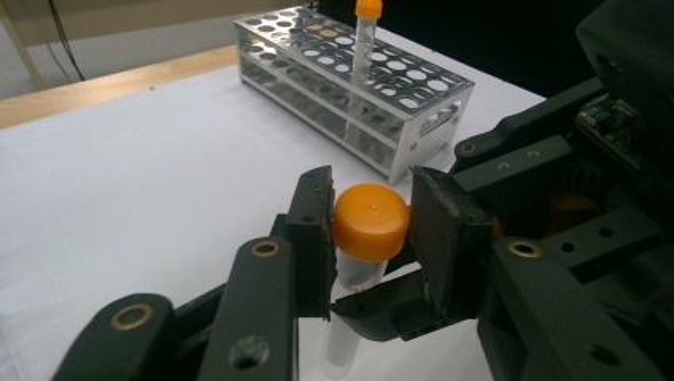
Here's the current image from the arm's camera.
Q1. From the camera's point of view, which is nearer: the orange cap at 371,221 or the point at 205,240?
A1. The orange cap at 371,221.

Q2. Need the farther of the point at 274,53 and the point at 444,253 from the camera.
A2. The point at 274,53.

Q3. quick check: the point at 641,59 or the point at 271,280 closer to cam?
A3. The point at 271,280.

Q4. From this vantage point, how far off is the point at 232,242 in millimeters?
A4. 254 mm.

